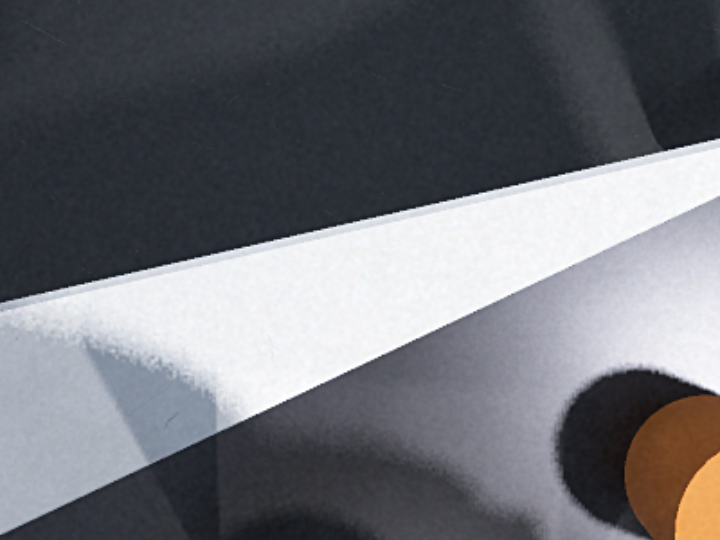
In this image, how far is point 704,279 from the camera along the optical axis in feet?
0.508

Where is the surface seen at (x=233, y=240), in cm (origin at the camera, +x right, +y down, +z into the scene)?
(-15.4, -3.7, 90.0)

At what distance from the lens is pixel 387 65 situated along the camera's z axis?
0.875 metres

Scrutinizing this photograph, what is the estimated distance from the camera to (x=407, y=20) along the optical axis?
871 millimetres

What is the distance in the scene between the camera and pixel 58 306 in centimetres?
16.8

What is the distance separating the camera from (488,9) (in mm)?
862

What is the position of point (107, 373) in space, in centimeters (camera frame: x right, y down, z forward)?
(-5.6, 2.3, 16.7)

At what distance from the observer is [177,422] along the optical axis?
0.166m

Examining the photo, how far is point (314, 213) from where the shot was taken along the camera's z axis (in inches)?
35.05

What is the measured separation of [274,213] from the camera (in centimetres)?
89.4

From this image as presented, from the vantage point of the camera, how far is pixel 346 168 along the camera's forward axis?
2.902 ft

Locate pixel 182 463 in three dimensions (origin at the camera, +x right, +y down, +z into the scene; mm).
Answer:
(-39, 43, 166)
